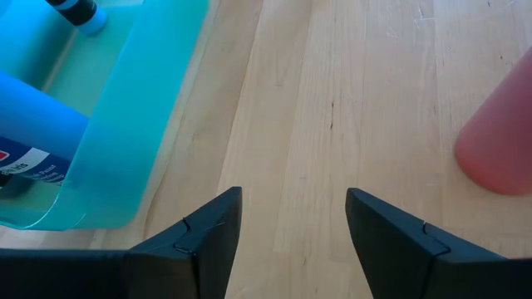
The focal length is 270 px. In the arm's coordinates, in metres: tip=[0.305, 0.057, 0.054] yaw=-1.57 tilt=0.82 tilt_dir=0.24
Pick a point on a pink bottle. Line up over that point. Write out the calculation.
Pink bottle: at (494, 144)
Going straight down, the gripper lands at: (311, 226)
Gap right in the picture ~ 0.091 m
Gap up in the picture ~ 0.027 m
Picture right, in the arm's axes = (cos(yaw), sin(yaw)) = (cos(-1.57), sin(-1.57)) = (0.001, -1.000)
Picture up, in the arm's axes = (-sin(yaw), cos(yaw)) = (1.000, 0.001)
Move = gap right * picture right + gap up * picture up = 0.091 * (0.001, -1.000) + 0.027 * (1.000, 0.001) = (0.027, -0.091) m
Goal = tip + move = (0.305, 0.057) + (0.027, -0.091) = (0.332, -0.034) m
Length of the move = sqrt(0.027**2 + (-0.091)**2) = 0.095 m
Lined up to begin with (within 0.02 m)? 0.095 >= 0.02, so no
